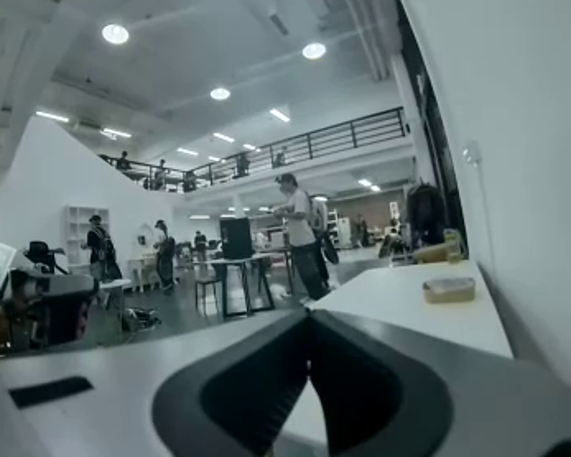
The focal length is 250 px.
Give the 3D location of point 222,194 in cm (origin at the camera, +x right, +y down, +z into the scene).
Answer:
(-168.8, -87.6, 657.5)

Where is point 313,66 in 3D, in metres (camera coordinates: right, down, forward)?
(0.566, -3.632, 4.805)

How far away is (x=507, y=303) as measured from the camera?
64.8 cm

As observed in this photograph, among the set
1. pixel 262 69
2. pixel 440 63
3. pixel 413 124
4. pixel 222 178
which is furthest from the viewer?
pixel 222 178

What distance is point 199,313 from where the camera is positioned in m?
3.262

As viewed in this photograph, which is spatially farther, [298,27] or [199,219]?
[199,219]

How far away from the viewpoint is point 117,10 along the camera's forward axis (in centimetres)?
302.1

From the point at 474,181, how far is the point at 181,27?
17.468ft

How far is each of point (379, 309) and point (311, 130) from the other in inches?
226.23

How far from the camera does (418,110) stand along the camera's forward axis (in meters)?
3.752

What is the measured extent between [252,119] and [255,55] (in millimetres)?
2254

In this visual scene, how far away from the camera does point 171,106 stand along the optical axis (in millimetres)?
6135

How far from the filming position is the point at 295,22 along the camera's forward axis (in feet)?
11.867

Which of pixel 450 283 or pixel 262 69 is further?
pixel 262 69

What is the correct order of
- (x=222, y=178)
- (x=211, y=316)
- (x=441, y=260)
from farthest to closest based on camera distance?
(x=222, y=178) > (x=211, y=316) > (x=441, y=260)

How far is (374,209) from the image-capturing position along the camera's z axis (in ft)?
18.442

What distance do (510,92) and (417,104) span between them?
4381mm

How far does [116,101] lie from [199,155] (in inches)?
115.76

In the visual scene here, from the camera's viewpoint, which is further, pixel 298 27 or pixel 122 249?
pixel 122 249

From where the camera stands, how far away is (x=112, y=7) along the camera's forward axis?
2.919 meters

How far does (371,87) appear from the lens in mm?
4979

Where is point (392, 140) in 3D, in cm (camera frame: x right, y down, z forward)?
(223.9, -181.9, 465.7)

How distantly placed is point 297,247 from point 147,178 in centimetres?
589.9
